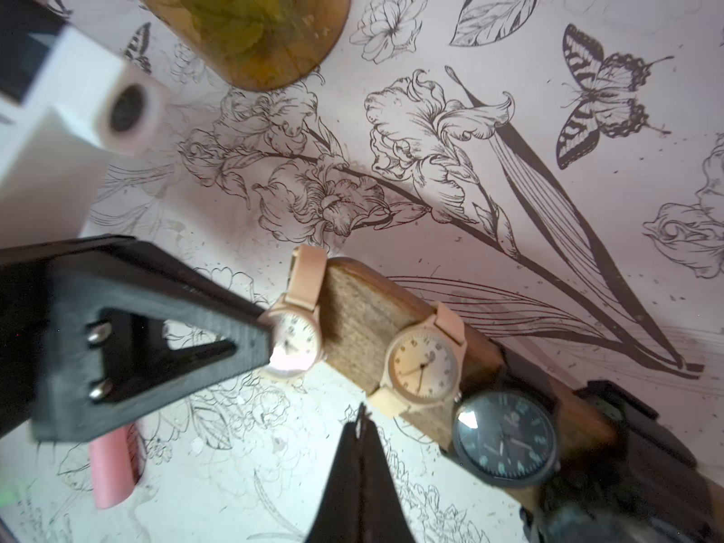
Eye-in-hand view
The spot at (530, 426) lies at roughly 12.2cm from the camera.
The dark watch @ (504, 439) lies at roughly 12.6cm from the camera.
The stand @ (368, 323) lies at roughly 14.0cm from the camera.
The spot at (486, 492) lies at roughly 20.9cm from the camera.
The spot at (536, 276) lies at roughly 21.1cm from the camera.
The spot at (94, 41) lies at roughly 9.9cm from the camera.
